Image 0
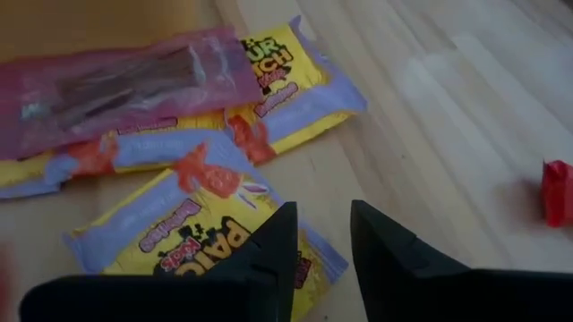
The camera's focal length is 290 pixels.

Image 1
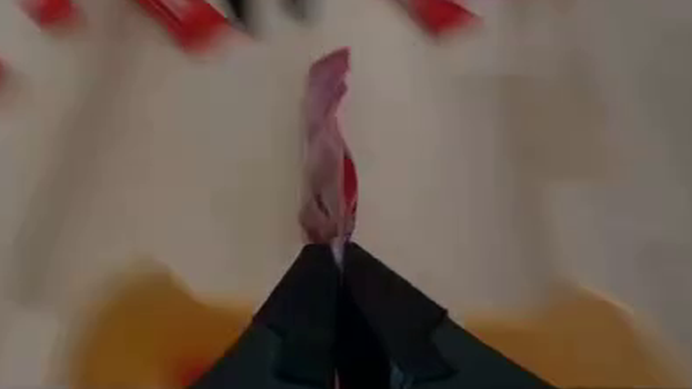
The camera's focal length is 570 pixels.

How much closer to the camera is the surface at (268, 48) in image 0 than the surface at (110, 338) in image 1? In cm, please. 4.1
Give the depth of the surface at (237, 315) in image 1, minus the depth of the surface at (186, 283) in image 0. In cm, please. 19.2
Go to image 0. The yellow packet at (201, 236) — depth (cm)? 10.5
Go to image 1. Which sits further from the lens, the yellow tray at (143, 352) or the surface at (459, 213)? surface at (459, 213)
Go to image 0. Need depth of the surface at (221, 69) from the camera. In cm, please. 14.5
